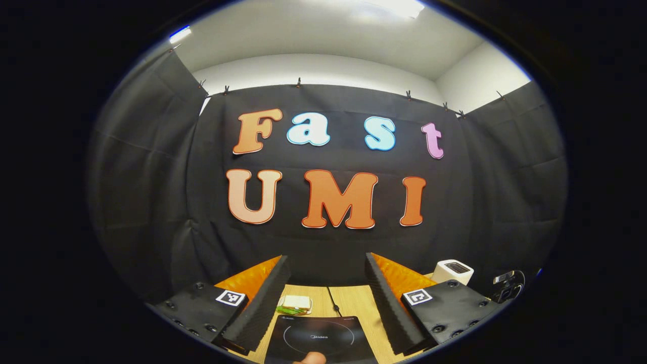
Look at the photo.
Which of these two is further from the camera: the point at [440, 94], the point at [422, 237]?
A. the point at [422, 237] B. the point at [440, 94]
B.
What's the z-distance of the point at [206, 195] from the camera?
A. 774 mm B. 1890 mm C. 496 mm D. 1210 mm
A.
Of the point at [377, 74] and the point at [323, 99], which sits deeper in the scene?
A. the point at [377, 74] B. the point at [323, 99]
A.
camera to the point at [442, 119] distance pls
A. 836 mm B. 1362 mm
A.
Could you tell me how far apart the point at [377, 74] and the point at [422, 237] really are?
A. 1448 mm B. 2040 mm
B.
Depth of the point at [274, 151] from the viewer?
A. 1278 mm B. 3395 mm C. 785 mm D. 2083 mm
C.
